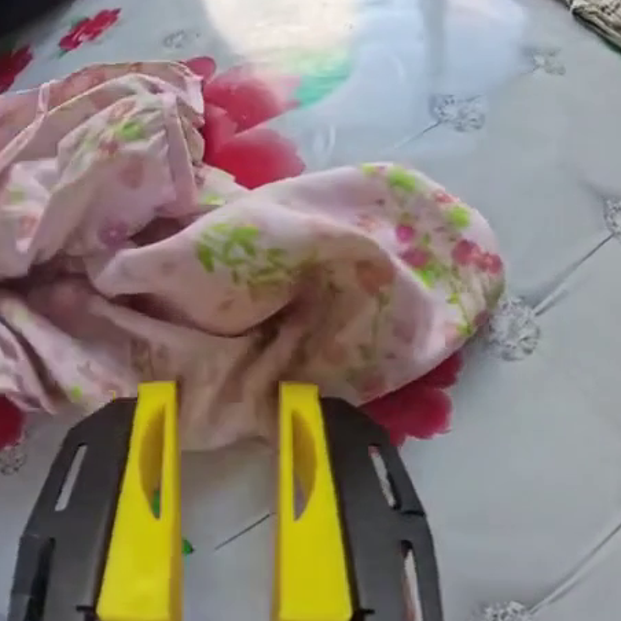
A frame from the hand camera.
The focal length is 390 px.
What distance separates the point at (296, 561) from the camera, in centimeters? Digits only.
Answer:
6.2
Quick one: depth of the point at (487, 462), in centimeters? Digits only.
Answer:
15.9
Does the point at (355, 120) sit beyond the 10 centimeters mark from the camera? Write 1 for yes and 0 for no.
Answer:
1
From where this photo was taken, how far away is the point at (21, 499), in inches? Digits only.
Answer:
6.2
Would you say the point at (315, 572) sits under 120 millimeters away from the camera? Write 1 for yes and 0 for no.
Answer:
1
